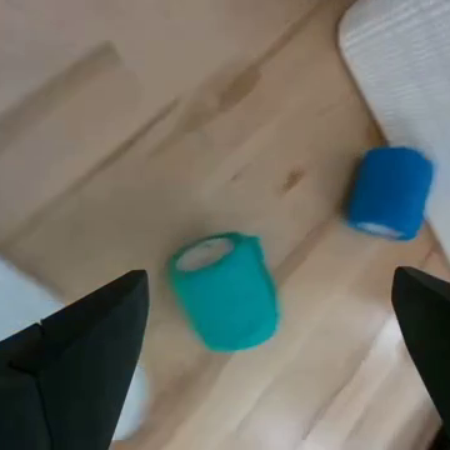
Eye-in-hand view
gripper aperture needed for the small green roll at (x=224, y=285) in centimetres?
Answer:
4.8 cm
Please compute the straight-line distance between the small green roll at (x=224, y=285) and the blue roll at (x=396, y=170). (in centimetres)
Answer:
13.9 cm
